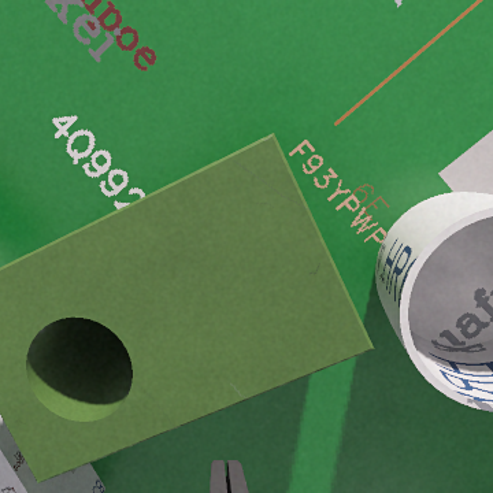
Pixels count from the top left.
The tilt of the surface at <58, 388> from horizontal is 90 degrees.
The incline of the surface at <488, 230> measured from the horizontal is 0 degrees.
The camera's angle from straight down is 11 degrees.
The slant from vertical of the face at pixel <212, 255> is 90 degrees.
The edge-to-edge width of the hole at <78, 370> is 2.1 cm.
